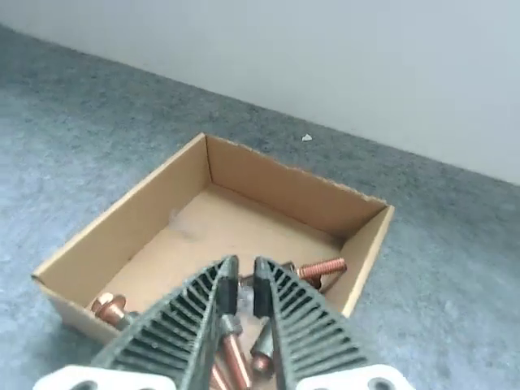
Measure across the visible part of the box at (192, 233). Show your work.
True size ~ 19.4 cm
Edges: (62, 247), (392, 212)
Size in the image = sqrt((392 - 62)**2 + (247 - 212)**2) = 332 px
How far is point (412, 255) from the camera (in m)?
0.276
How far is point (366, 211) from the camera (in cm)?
25.0
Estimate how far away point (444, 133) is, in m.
0.342
